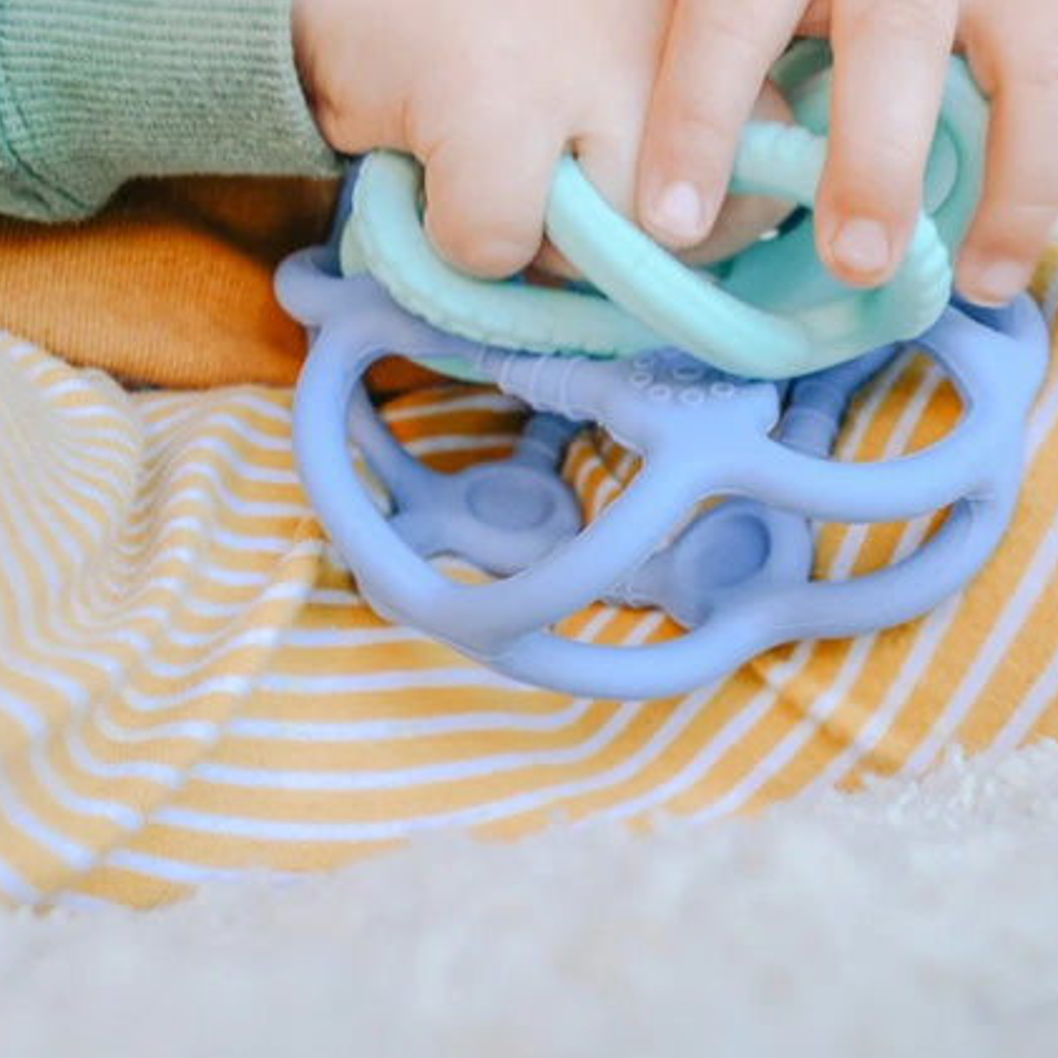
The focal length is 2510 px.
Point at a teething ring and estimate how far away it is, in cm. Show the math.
Pixel: (672, 295)
Endpoints: (348, 275), (961, 232)
Apparent size = sqrt((961 - 348)^2 + (275 - 232)^2) = 615 px
Physical size: about 7.7 cm
Distance from the camera = focal length * physical size / apparent size = 2510 * 7.7 / 615 = 31.4 cm
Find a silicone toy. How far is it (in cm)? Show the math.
Pixel: (669, 405)
Endpoints: (300, 456), (1041, 380)
Apparent size = sqrt((1041 - 300)^2 + (456 - 380)^2) = 745 px
Physical size: about 9.4 cm
Distance from the camera = focal length * physical size / apparent size = 2510 * 9.4 / 745 = 31.7 cm
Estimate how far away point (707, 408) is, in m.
0.309
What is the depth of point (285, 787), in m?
0.315
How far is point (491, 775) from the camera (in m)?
0.326
